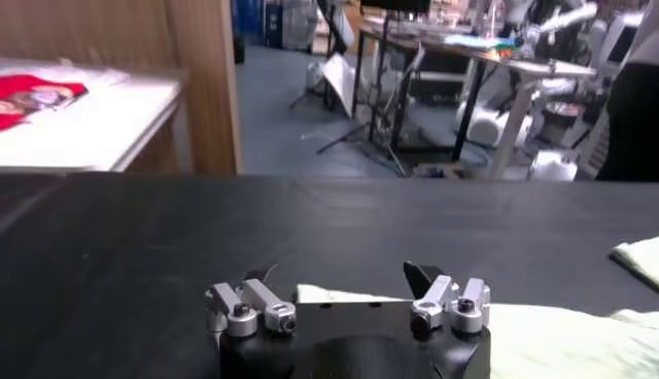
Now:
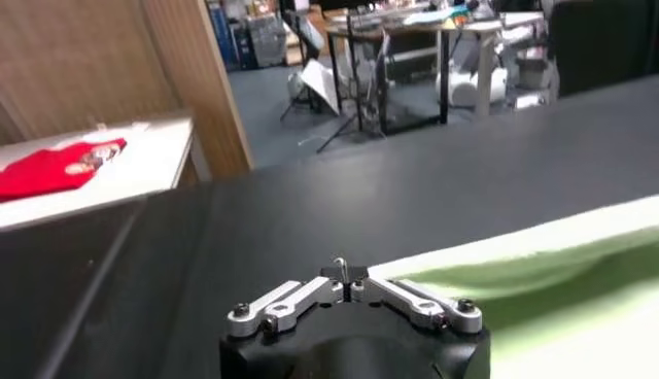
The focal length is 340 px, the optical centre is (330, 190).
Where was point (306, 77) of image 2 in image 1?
[327, 71]
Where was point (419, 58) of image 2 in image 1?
[448, 81]
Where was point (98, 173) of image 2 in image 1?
[26, 121]
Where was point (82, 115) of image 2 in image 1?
[59, 45]
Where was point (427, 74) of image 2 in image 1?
[450, 100]
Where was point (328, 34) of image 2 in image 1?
[361, 32]
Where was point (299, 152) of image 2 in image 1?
[298, 147]
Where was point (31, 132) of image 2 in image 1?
out of view
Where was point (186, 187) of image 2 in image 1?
[129, 174]
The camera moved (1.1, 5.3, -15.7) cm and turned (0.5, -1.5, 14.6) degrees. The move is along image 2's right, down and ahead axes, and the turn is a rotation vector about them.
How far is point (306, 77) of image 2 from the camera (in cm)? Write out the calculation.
In image 1: (327, 71)
Lens distortion: small
Without the rotation = (327, 71) rotated by (-0.5, 1.5, -14.6) degrees = (306, 78)
Shift in y = 78 - 77 = 1 px, too small to triangulate
Depth ≈ 310.3 cm
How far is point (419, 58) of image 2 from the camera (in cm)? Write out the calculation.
In image 1: (448, 81)
Lens distortion: small
Without the rotation = (448, 81) rotated by (-0.5, 1.5, -14.6) degrees = (426, 56)
Shift in x = 426 - 419 = 7 px, too small to triangulate
Depth ≈ 387.2 cm
